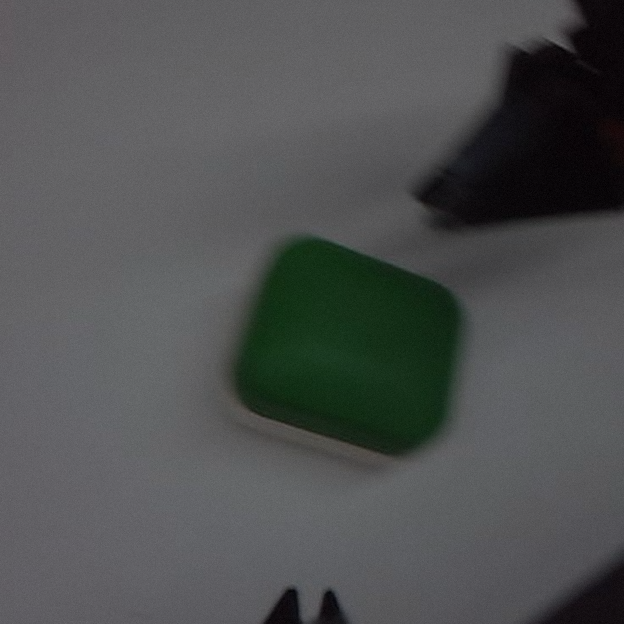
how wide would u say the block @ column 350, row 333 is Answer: 9.5 centimetres
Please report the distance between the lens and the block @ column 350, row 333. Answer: 33.5 centimetres
